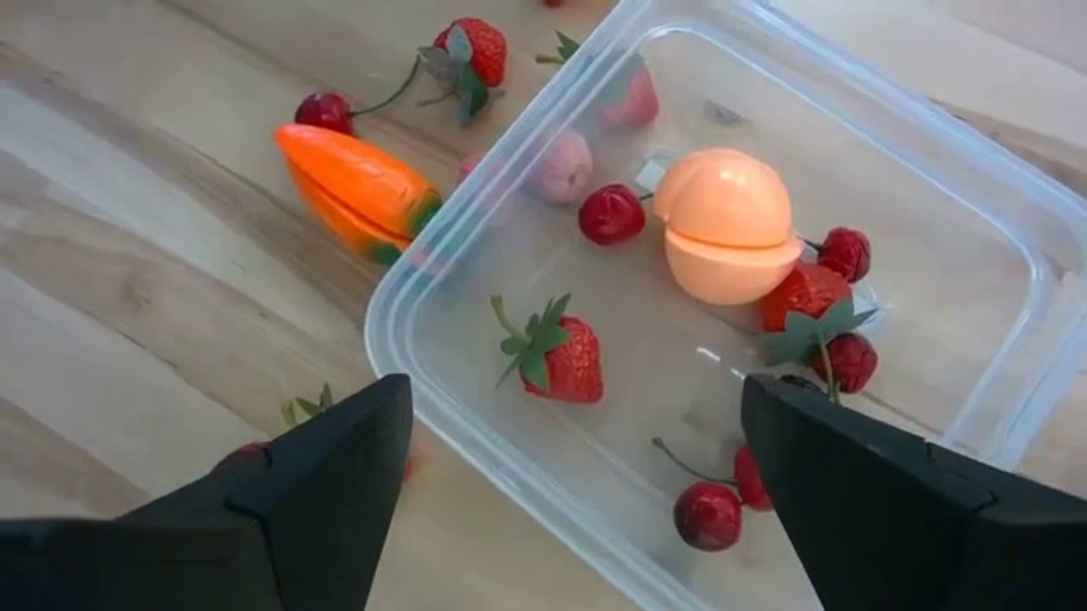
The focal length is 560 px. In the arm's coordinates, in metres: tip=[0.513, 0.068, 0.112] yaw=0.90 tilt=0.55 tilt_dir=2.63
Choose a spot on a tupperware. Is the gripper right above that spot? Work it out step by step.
Tupperware: pixel (953, 221)
Where the gripper would land: (594, 406)
Gap right in the image ≈ 0.163 m
Gap up in the image ≈ 0.084 m
Image right, in the arm's axes = (cos(yaw), sin(yaw)) = (cos(0.90), sin(0.90)) = (0.622, 0.783)
Image up, in the arm's axes = (-sin(yaw), cos(yaw)) = (-0.783, 0.622)
Move = gap right × image right + gap up × image up = 0.163 × (0.622, 0.783) + 0.084 × (-0.783, 0.622) = (0.036, 0.180) m
New position = tip + move = (0.513, 0.068) + (0.036, 0.180) = (0.549, 0.248) m
Length of the move = √(0.036² + 0.180²) = 0.184 m
Lined up (within 0.02 m)? 0.184 ≥ 0.02, so no
